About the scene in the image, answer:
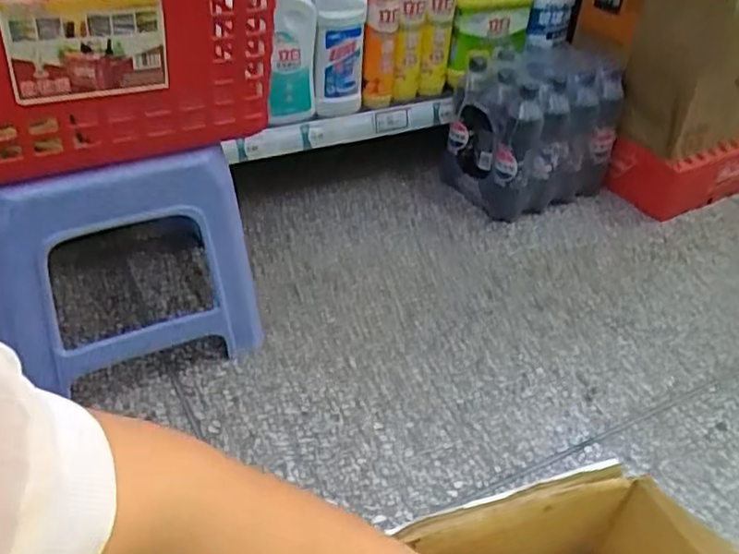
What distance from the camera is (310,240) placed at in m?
1.107

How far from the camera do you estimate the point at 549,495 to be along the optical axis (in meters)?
0.368

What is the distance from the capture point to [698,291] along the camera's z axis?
109.1cm

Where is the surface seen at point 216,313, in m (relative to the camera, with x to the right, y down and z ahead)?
(-0.181, 0.043, 0.822)

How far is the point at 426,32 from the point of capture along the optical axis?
1.199 metres

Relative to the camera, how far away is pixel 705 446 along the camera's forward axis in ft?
2.709

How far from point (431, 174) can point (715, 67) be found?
0.491 metres

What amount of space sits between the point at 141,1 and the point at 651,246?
2.955 feet

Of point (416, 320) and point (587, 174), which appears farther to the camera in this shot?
point (587, 174)

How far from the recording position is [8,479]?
0.179 m

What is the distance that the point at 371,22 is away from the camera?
3.752 ft

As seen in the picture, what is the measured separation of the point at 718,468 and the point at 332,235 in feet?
2.071

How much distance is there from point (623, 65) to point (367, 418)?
794 millimetres

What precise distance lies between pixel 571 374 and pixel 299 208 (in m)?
0.530

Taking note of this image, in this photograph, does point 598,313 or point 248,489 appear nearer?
point 248,489

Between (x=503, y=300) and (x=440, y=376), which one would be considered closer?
(x=440, y=376)

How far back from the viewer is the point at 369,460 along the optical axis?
787 millimetres

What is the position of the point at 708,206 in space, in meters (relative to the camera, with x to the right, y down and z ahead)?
(0.641, -0.133, 1.312)

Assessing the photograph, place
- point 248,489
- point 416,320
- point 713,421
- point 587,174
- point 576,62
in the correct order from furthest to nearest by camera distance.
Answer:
1. point 587,174
2. point 576,62
3. point 416,320
4. point 713,421
5. point 248,489

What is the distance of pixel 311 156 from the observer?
117.0 centimetres

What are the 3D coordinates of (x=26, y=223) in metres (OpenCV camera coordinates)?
(-0.352, -0.054, 0.711)

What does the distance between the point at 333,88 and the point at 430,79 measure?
233mm

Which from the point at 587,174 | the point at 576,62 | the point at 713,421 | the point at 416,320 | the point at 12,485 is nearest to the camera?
the point at 12,485
